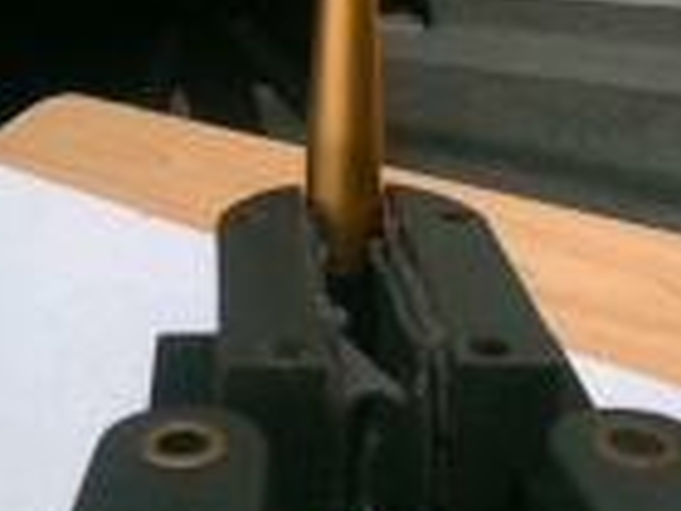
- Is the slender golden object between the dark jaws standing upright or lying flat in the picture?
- It appears upright in the picture.
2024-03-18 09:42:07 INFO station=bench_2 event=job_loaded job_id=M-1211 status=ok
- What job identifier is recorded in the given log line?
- M-1211
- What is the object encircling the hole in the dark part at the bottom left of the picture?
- A brass-coloured metal ring
- depth from camera for the slim pencil at (342, 36)
- The distance between the camera and the slim pencil at (342, 36) comes out to 0.110 m.
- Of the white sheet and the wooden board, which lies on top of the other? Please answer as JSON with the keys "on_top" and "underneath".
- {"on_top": "white sheet", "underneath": "wooden board"}
